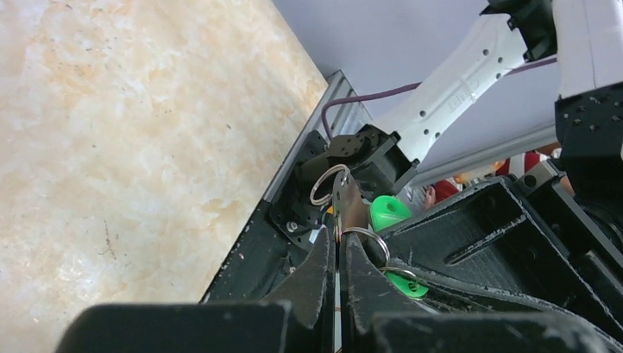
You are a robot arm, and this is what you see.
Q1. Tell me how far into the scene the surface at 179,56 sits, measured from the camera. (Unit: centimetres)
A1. The surface at 179,56 sits about 43.0 cm away.

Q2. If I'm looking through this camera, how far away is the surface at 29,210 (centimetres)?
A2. Roughly 27.4 cm from the viewpoint.

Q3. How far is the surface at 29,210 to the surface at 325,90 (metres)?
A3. It's about 0.501 m.

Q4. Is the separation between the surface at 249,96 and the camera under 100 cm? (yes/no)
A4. Yes

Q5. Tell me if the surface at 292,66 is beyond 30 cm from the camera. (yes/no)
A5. Yes

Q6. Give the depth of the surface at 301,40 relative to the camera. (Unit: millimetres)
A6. 722 mm or so.

